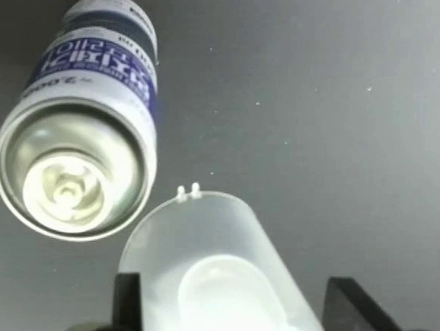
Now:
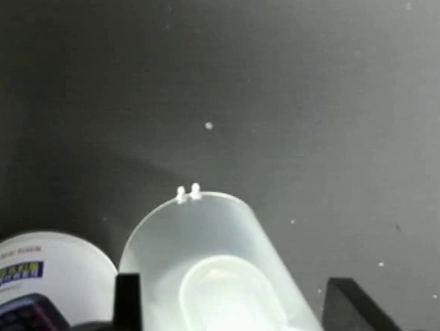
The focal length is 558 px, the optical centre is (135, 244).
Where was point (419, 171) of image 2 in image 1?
[295, 37]
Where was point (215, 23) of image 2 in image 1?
out of view
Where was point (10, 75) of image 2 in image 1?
out of view
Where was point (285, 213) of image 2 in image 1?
[209, 39]
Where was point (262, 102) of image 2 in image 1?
out of view
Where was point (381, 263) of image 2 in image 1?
[260, 102]
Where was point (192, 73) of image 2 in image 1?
out of view
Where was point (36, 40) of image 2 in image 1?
out of view
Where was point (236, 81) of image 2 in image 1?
out of view
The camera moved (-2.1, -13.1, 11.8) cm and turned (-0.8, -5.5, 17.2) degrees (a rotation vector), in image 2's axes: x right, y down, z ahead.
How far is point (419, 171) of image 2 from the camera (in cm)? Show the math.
In image 1: (295, 37)
Lens distortion: small
Corrected for the turn = (295, 37) rotated by (0.8, 5.5, -17.2) degrees = (282, -25)
Shift in y = -25 − 171 = -196 px
Pixels from centre = -25 − 244 = -269 px
Depth = (focal length × move down − pixels from centre × move ahead) ÷ shift = (558 × (-13.1) − (-269) × 11.8) ÷ (-196) = (-7309.8 − (-3174.2)) ÷ (-196) = -4135.6 ÷ (-196) = 21.1 cm
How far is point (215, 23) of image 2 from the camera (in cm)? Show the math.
In image 1: out of view, so can't triangulate
Depth by eye ≈ 17.4 cm
